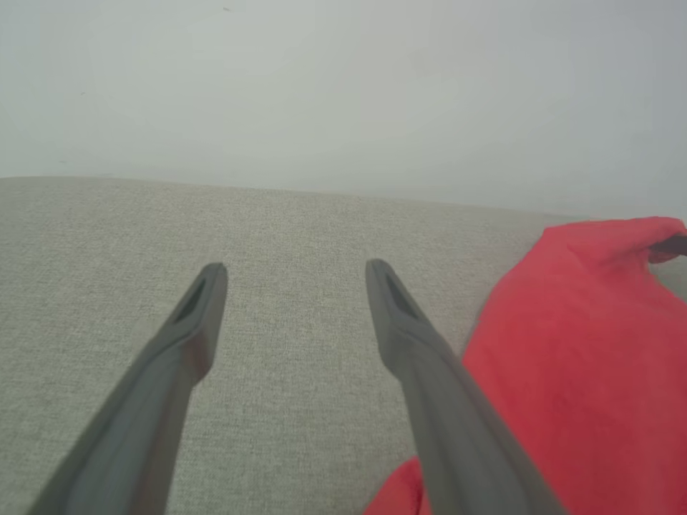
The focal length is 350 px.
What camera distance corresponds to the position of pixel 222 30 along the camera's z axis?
0.42 m

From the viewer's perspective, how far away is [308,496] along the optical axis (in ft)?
0.50

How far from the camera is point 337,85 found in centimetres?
47.6

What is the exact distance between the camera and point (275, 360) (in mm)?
201

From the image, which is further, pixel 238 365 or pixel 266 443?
pixel 238 365

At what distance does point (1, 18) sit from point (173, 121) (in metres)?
0.24

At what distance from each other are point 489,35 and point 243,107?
343 millimetres

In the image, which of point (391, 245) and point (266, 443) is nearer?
point (266, 443)

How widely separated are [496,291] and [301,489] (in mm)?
194

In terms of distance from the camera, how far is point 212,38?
425 millimetres

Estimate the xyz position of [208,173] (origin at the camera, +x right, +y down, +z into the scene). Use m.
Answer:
(-0.214, -0.134, 0.536)

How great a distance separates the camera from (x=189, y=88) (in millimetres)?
457

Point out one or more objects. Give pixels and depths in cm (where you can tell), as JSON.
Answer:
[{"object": "pale wall", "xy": [315, 86], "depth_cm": 47.4}, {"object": "garment", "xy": [608, 371]}]

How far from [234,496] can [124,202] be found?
0.945ft

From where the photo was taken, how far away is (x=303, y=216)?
0.34 meters

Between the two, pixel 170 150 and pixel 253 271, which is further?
pixel 170 150

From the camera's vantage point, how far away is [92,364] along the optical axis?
0.18 m

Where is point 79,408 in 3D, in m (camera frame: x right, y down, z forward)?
(-0.131, 0.076, 0.162)
